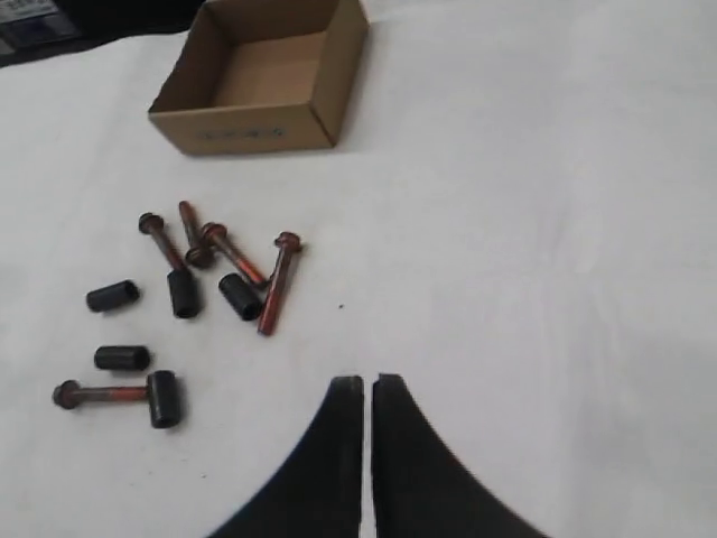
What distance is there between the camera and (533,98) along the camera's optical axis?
39.0cm

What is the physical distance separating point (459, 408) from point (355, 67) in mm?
302

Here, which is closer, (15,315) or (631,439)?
(631,439)

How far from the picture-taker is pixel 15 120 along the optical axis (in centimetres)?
61.3

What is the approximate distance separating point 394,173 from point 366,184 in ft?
0.07

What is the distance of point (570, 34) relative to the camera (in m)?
0.41

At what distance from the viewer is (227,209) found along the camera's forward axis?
433 mm

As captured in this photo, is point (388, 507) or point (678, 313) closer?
point (388, 507)

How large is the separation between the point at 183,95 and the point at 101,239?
0.14 meters

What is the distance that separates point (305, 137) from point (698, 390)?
0.30 m

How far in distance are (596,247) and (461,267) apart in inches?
3.06

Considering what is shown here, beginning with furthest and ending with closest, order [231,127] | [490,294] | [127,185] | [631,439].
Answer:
[127,185] → [231,127] → [490,294] → [631,439]

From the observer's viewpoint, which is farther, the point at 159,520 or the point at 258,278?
the point at 258,278

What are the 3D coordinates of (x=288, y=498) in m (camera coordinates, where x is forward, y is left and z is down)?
(0.070, 0.010, 0.032)

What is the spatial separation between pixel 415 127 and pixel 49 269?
325 millimetres

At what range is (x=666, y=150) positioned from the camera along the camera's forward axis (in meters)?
0.33

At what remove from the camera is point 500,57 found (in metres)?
0.42

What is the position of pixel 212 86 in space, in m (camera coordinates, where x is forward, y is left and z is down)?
(0.523, 0.144, -0.149)

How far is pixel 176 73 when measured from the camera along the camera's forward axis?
490 mm

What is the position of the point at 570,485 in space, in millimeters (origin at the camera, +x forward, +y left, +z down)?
(258, -96, 113)

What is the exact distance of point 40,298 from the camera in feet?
1.47

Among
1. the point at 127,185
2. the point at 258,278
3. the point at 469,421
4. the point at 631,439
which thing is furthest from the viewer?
the point at 127,185

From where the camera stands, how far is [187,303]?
15.11 inches
